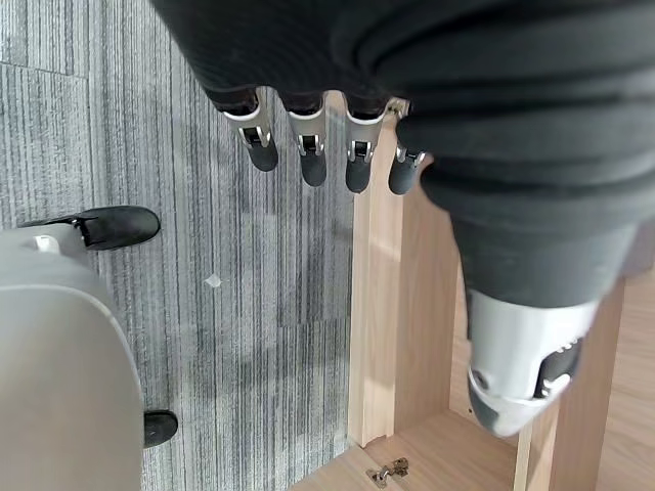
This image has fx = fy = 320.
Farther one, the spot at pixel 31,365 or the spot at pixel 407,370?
the spot at pixel 407,370
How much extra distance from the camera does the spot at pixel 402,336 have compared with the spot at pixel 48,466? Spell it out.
seven hundred nine millimetres
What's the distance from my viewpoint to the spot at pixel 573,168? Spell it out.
fifty millimetres
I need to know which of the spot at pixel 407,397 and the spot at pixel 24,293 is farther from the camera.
the spot at pixel 407,397
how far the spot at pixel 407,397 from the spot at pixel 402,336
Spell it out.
one hundred eighty millimetres
